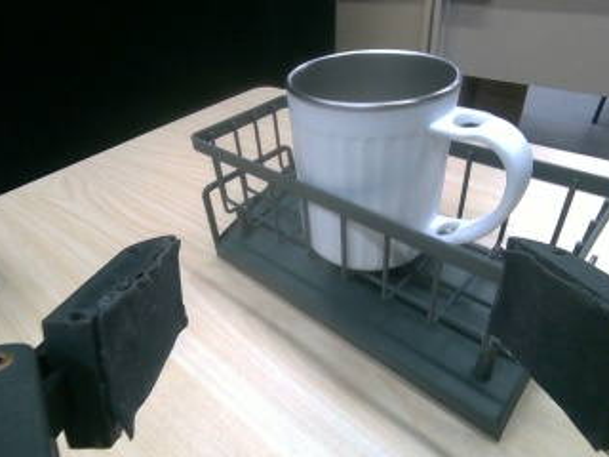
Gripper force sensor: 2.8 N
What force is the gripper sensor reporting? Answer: The gripper force sensor reads 2.8 N.
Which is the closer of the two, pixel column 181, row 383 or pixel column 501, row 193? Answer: pixel column 181, row 383
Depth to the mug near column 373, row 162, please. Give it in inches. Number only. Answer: 7.4
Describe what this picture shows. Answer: A white mug with a metallic rim sits in a dark wire rack on a light wooden table, with two black gripper fingers in the foreground.
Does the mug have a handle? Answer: Yes, it does.
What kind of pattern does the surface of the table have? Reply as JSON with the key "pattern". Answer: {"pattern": "wood grain"}
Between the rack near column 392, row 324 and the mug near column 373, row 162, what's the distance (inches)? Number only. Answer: 4.1
